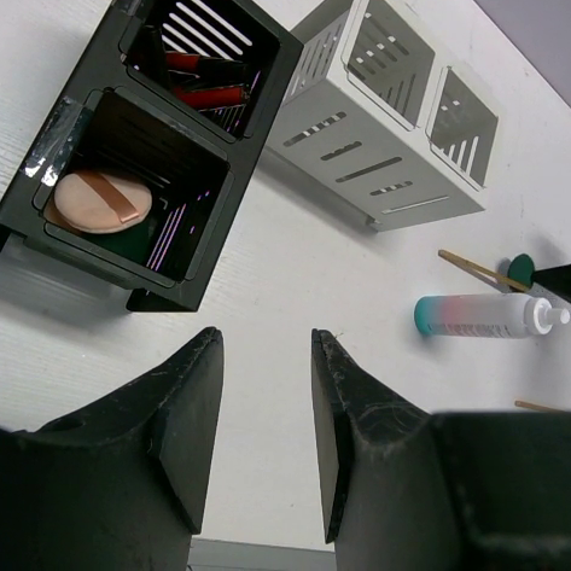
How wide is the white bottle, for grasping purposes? 1.6 in
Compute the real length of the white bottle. 6.1 in
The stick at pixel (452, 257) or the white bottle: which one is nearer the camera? the white bottle
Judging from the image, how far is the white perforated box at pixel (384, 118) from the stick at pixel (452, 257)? 11.1 in
